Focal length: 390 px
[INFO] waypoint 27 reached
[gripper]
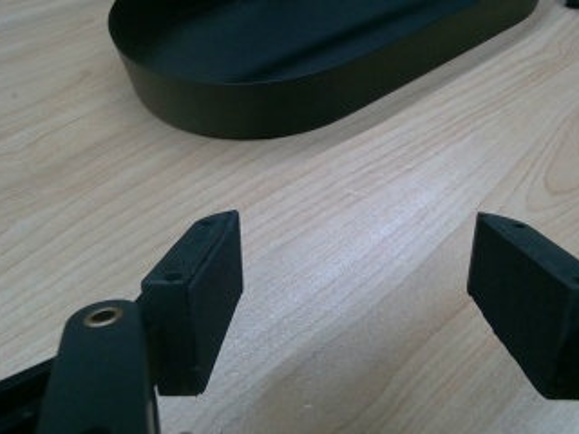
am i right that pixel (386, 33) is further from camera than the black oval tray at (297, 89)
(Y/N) Y
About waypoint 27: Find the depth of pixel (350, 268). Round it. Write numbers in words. Six inches
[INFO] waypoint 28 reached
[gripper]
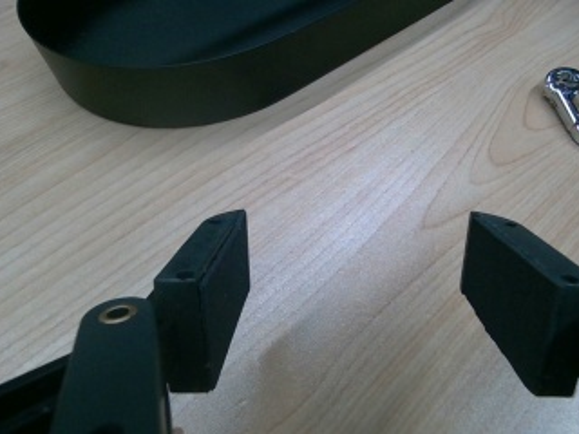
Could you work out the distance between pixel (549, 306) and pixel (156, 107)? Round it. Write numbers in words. Six inches
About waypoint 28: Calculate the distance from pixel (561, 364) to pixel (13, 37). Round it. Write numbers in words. Twelve inches
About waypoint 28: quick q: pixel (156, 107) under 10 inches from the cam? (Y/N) Y
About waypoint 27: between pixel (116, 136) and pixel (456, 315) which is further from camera Pixel (116, 136)
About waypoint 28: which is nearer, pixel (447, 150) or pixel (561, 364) Pixel (561, 364)
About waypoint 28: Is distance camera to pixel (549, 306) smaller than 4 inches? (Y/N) Y
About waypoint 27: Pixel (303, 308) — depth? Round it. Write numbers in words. Five inches
